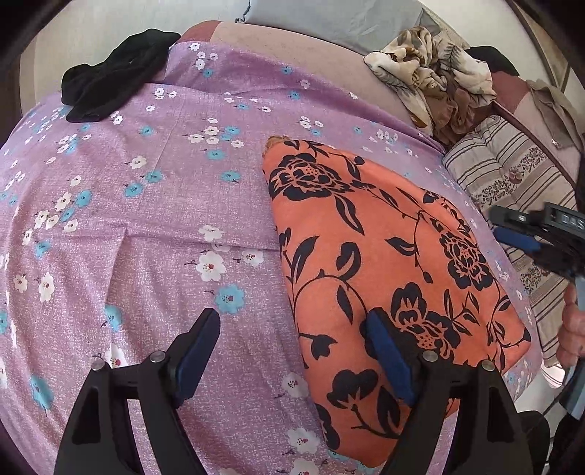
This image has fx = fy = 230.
Q1. Range to the purple flowered bedsheet seen at column 146, row 205? Tell me briefly.
A1. Maybe 176 mm.

